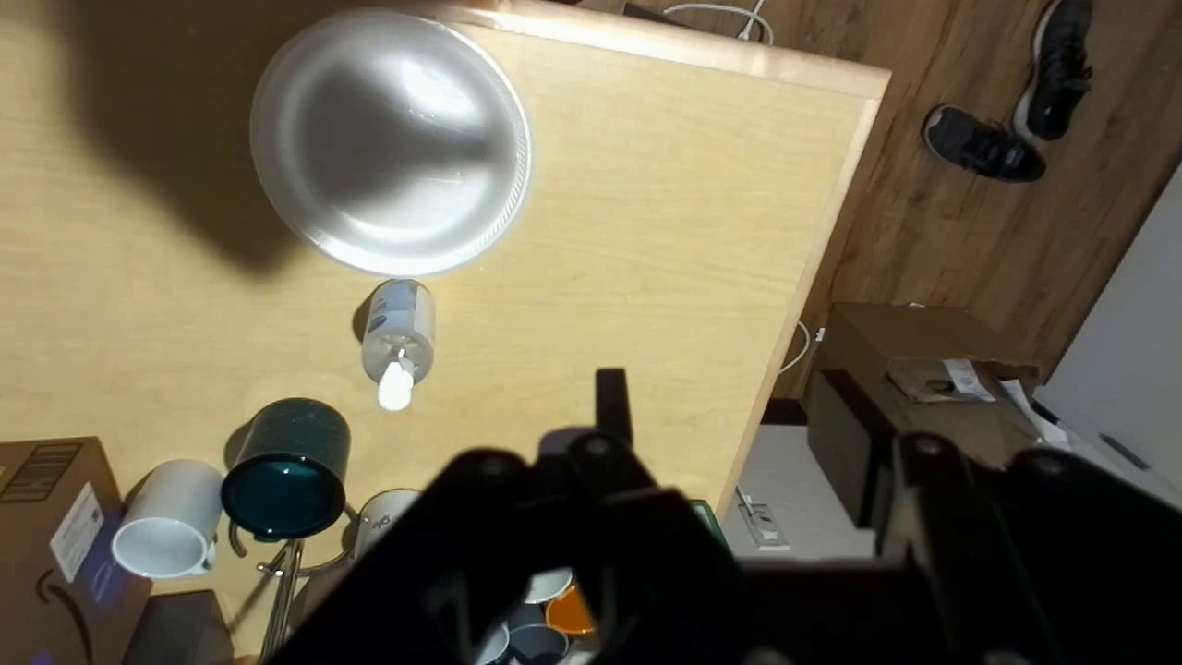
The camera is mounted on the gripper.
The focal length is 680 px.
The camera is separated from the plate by 0.56 m.
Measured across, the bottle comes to 0.06 m.
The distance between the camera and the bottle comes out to 0.56 m.
